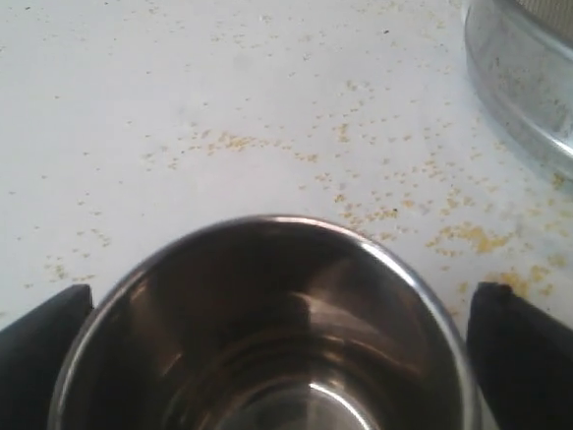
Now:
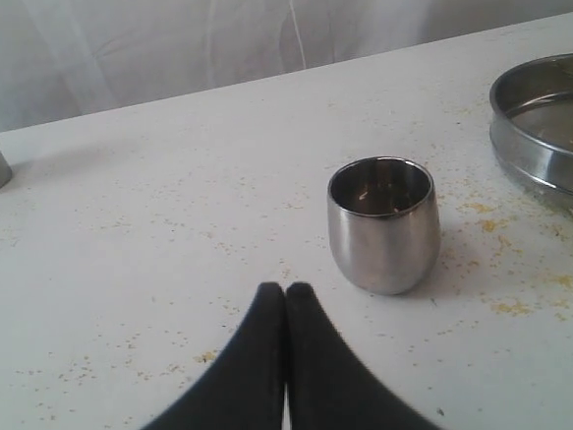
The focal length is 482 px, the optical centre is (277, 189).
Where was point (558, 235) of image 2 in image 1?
out of view
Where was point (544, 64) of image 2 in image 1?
out of view
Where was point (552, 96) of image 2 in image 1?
out of view
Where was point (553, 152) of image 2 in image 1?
out of view
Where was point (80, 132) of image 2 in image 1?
out of view
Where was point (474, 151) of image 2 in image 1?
[428, 90]
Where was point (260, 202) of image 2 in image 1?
out of view
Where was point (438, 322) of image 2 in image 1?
out of view
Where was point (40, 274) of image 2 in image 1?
out of view
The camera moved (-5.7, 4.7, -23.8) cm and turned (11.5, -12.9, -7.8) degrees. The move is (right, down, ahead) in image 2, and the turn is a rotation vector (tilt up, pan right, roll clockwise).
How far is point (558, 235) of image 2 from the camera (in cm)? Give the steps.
In image 1: out of view, so can't triangulate
Estimated depth: about 34.4 cm
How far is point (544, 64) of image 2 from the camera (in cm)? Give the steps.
In image 1: out of view, so can't triangulate
Estimated depth: about 46.1 cm
